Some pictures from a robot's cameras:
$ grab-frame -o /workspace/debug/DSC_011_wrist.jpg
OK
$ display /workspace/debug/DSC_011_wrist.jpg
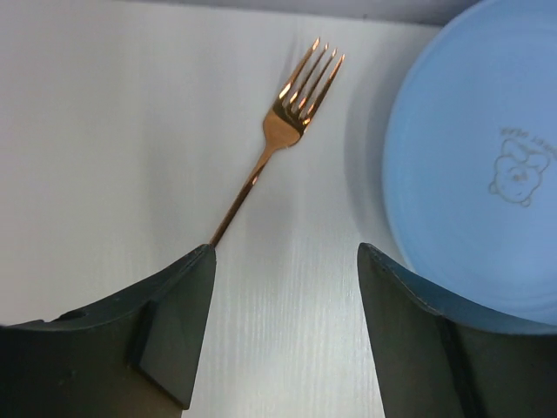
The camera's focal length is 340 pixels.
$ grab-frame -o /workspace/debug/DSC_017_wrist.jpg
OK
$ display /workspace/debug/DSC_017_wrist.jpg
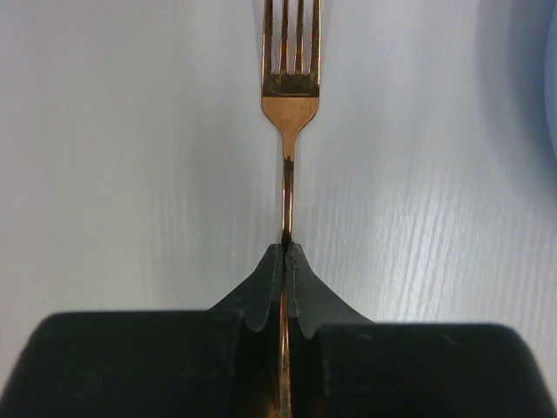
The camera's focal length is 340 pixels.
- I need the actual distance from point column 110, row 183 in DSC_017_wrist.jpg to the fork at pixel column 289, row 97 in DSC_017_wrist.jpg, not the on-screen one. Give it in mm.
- Looks like 85 mm.
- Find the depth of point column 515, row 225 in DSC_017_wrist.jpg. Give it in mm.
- Its depth is about 149 mm.
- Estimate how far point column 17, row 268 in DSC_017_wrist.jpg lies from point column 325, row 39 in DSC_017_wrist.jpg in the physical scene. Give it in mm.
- Straight line: 171 mm.
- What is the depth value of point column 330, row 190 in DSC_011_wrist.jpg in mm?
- About 200 mm.
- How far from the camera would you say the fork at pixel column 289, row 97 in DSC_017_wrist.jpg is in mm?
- 137 mm or so.
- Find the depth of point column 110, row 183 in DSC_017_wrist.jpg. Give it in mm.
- Looks like 148 mm.
